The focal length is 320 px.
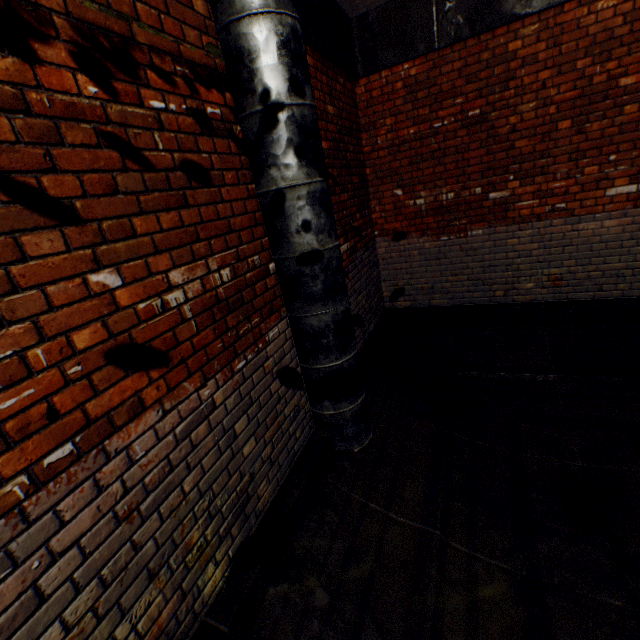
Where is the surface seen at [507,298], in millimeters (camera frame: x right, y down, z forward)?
(2948, -338, 5031)

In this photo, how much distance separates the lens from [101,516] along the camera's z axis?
1388 mm

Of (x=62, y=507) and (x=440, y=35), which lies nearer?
(x=62, y=507)

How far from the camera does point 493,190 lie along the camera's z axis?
454 cm

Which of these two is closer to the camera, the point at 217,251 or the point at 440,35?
the point at 217,251

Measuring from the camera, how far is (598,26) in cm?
356

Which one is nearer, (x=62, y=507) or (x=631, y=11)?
(x=62, y=507)

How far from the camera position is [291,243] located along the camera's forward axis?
2.47m

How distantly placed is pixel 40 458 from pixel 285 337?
1.78 meters

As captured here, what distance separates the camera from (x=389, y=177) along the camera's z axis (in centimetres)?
500

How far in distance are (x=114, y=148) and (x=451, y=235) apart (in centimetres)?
464

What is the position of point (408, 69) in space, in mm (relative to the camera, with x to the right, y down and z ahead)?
(1209, -3422, 4371)

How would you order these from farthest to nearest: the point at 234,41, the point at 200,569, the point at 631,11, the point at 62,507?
the point at 631,11, the point at 234,41, the point at 200,569, the point at 62,507

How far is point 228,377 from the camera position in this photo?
6.96 ft

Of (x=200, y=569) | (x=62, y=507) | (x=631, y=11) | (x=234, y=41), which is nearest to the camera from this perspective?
(x=62, y=507)

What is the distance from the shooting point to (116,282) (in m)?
1.47

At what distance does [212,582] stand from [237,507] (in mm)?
406

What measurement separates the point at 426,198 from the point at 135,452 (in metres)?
4.90

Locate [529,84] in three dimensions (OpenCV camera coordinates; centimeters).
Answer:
(260, -292, 396)

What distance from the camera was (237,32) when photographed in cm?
202

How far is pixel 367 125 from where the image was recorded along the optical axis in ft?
15.9

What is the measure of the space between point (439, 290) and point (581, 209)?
82.4 inches

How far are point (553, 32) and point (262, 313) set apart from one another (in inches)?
186
